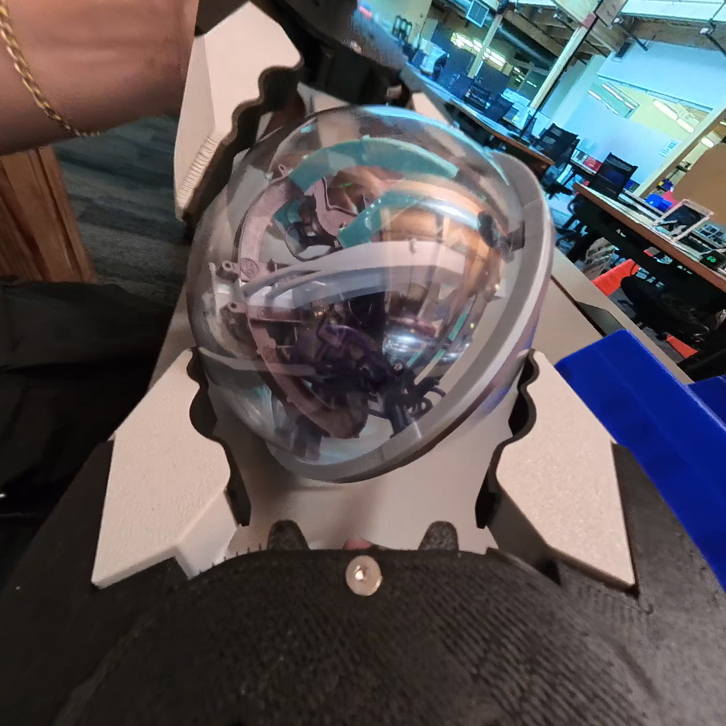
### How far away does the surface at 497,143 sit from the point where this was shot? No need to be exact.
288 cm

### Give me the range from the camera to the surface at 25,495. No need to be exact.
19 cm

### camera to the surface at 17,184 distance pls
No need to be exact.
51 cm

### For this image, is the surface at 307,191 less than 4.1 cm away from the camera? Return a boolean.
False

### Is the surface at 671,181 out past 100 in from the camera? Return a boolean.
True

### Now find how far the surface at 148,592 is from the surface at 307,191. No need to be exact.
11 cm

